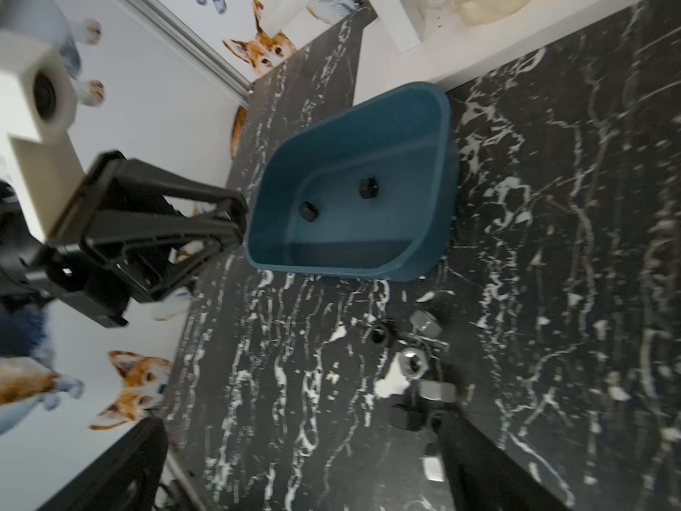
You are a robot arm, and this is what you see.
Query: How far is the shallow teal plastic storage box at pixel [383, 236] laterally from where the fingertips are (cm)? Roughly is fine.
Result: 8 cm to the right.
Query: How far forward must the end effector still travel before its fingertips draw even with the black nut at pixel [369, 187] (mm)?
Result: 261 mm.
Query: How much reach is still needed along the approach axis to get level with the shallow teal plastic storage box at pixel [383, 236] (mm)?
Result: 226 mm.
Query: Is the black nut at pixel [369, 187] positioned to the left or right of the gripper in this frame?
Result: Right.
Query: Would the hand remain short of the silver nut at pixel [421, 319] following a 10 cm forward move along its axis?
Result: Yes.
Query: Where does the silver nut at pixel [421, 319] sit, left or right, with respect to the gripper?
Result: Right.
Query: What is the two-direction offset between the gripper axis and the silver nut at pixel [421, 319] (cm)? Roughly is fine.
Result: 9 cm to the right and 5 cm down.
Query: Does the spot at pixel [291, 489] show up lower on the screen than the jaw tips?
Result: Yes.
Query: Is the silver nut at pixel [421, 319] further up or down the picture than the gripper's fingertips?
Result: Up.
